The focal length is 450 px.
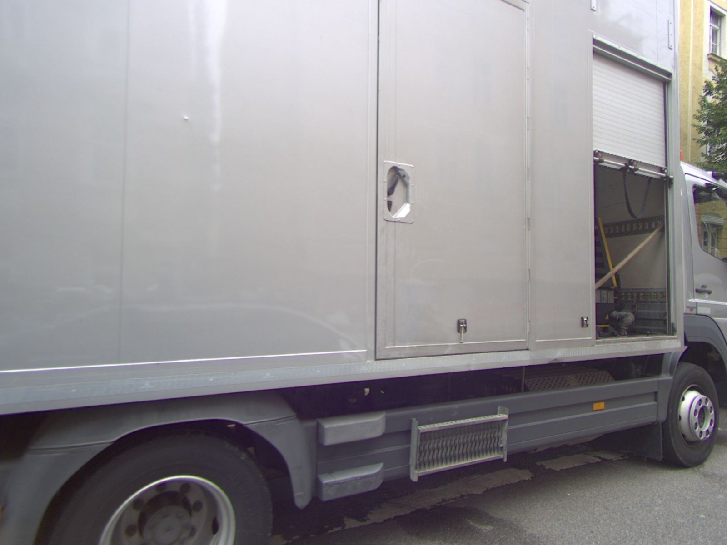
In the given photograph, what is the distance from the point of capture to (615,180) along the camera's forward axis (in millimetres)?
3948

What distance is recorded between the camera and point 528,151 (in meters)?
2.72

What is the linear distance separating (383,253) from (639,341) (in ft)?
7.34

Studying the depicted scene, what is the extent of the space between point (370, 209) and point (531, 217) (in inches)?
45.7

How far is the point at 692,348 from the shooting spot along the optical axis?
141 inches

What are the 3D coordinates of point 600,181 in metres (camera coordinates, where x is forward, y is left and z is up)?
(4.13, -2.19, 0.80)

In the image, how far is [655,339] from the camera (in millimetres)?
3348

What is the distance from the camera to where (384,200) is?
7.46ft

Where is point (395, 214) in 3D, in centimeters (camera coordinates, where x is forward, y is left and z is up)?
(230, -16, 29)

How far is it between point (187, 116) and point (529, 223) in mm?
1974

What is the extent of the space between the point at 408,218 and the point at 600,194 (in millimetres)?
2686

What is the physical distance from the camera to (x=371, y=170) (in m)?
2.21

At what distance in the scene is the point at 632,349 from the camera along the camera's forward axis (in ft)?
10.3

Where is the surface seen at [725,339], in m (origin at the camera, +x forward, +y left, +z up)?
(4.26, -3.47, -0.62)

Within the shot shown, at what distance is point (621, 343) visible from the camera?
3161mm

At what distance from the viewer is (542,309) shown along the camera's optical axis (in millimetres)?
2690

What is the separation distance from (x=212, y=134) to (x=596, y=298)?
8.52 feet

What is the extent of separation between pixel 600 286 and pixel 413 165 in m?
2.29
